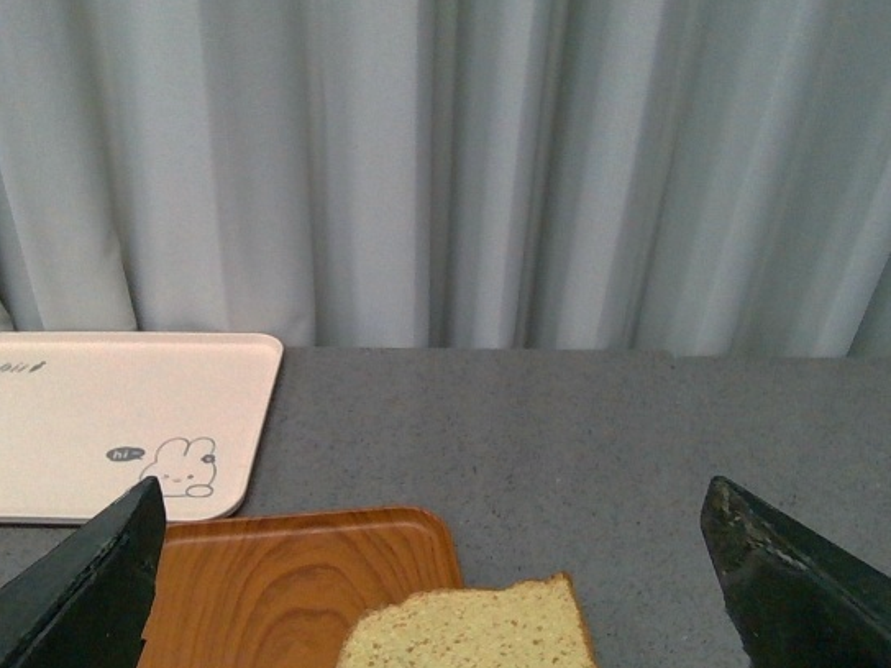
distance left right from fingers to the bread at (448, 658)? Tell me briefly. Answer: Approximately 36 mm right.
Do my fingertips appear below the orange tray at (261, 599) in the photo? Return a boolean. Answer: False.
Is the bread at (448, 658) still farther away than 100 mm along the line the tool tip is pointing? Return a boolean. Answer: True
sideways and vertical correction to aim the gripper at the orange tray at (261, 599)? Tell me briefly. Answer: The offset is 77 mm left and 285 mm down.
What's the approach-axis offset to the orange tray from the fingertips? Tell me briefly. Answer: Looks like 208 mm.
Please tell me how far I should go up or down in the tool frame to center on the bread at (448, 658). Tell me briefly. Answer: Nudge it 256 mm down.
